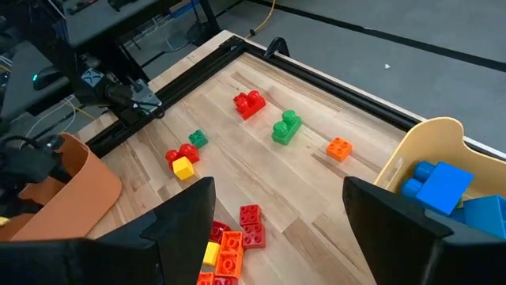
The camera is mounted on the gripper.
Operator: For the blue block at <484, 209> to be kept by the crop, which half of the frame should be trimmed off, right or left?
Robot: left
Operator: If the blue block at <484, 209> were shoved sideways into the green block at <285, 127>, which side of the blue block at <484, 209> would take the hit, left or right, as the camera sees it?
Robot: left
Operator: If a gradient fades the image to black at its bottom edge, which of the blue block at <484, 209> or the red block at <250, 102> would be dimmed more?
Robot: the blue block
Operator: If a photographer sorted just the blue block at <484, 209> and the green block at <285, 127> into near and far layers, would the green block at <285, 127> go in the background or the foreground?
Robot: the background
